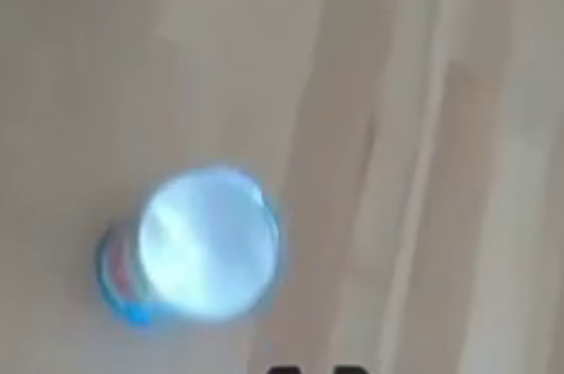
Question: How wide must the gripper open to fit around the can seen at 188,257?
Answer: 6.4 centimetres.

